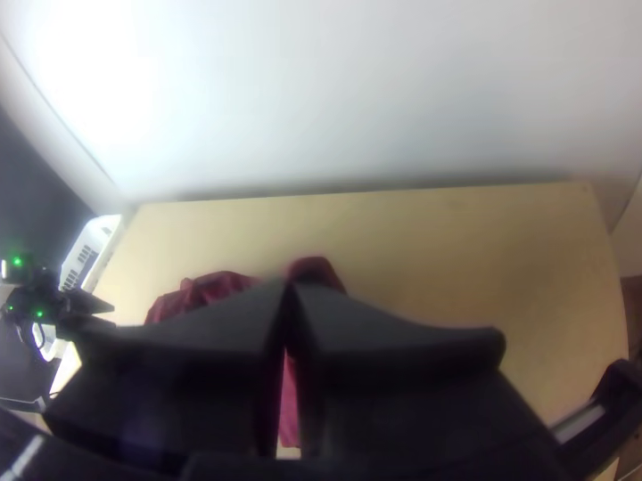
- the spot at (413, 101) depth from viewpoint (inches): 20.9
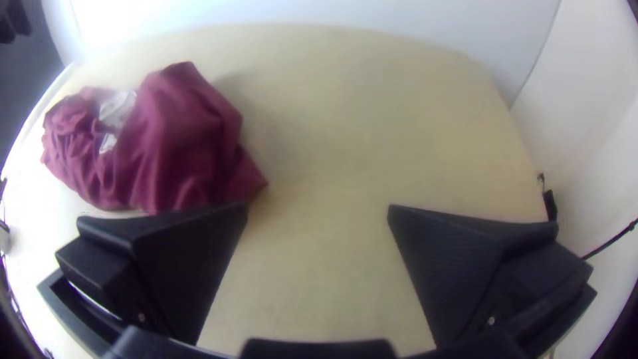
- the spot at (199, 250) depth from viewpoint (inches): 2.5
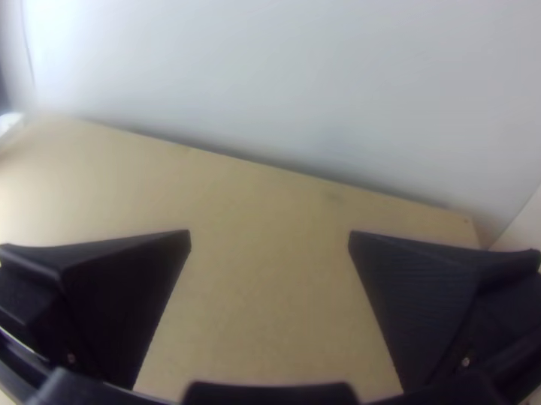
- the spot at (383, 136) depth from viewpoint (inches): 19.3
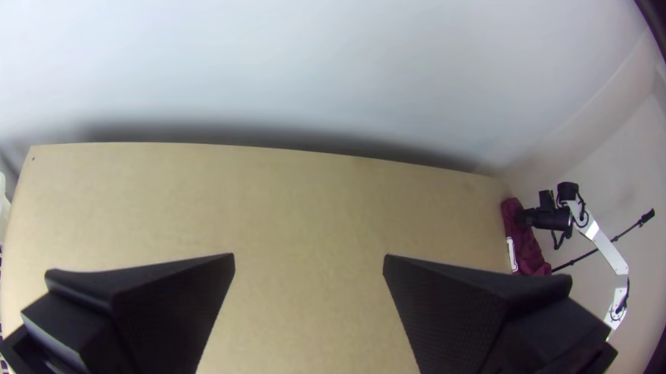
- the spot at (245, 119) depth from viewpoint (inches): 18.1
